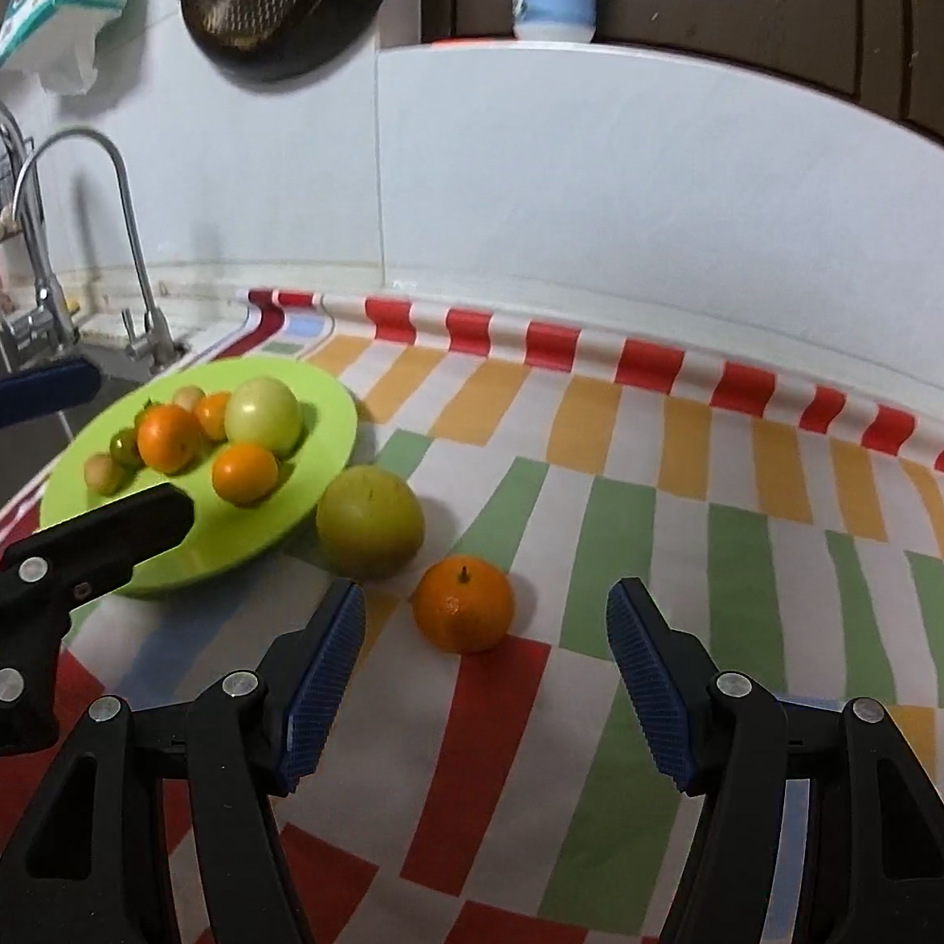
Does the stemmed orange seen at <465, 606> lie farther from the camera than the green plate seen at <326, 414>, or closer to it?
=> Closer
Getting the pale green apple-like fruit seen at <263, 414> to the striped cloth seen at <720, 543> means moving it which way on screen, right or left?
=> Right
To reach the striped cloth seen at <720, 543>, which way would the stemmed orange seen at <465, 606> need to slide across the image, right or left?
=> Right
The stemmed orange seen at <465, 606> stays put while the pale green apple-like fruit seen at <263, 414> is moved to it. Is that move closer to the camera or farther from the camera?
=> Closer
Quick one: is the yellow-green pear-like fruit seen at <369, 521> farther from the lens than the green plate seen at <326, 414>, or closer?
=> Closer
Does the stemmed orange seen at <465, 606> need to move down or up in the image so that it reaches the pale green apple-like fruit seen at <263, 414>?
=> Up
